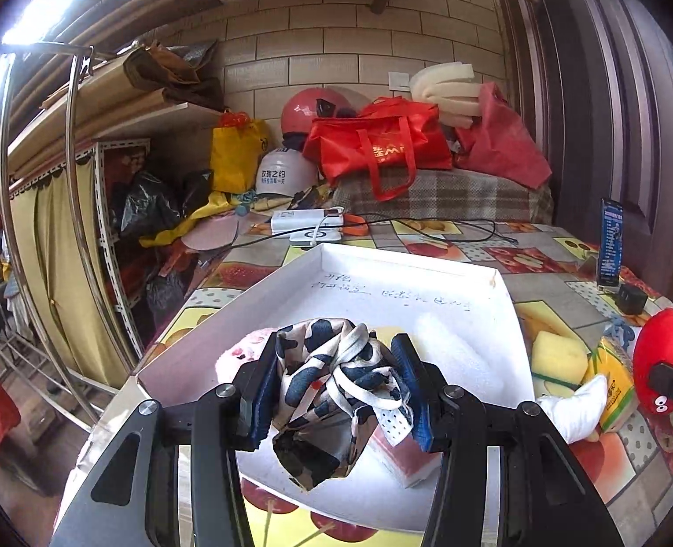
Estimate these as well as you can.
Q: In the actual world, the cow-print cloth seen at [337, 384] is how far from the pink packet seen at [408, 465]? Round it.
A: roughly 8 cm
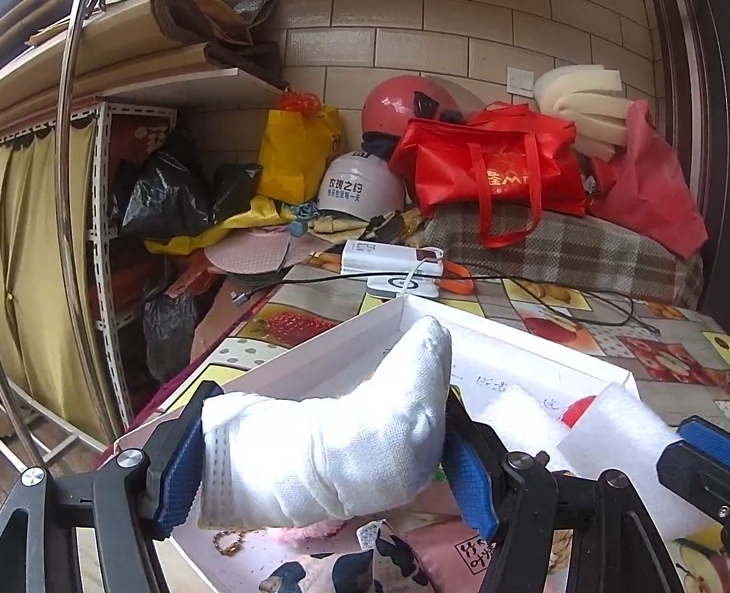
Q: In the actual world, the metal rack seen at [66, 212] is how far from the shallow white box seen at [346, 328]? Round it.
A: roughly 60 cm
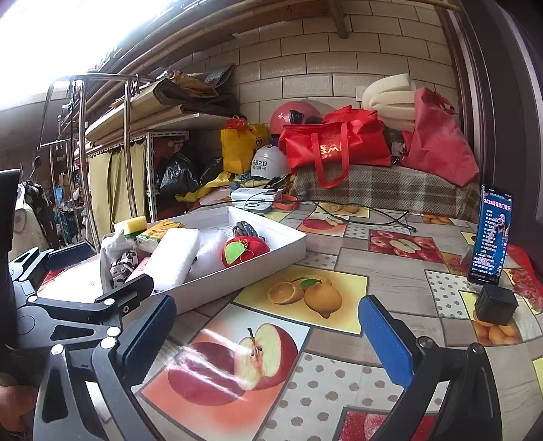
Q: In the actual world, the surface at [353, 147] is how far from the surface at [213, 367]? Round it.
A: roughly 71 cm
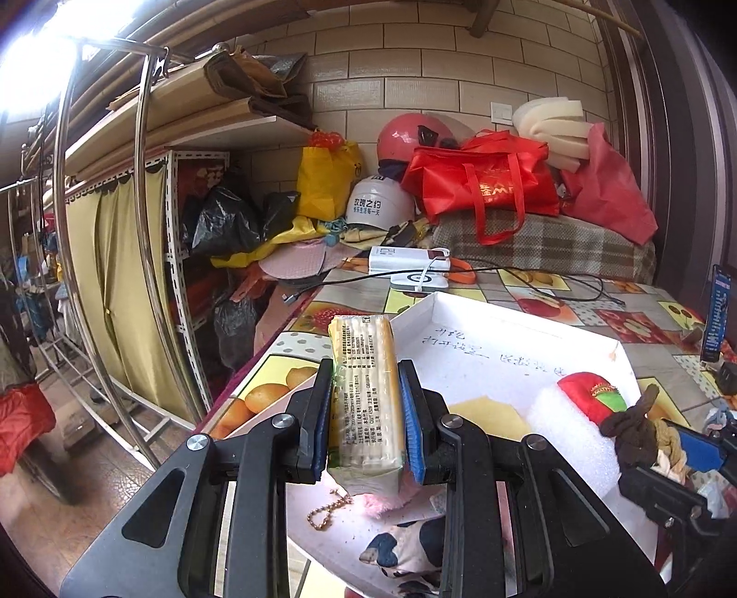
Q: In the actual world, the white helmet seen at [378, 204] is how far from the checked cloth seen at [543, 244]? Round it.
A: roughly 47 cm
